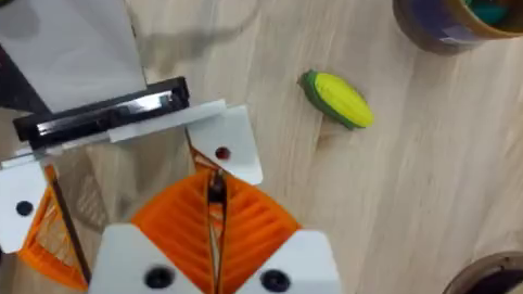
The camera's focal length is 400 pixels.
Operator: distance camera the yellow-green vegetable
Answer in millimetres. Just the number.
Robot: 412
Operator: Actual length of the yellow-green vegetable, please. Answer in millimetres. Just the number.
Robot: 93
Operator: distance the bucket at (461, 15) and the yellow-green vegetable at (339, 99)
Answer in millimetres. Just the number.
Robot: 126
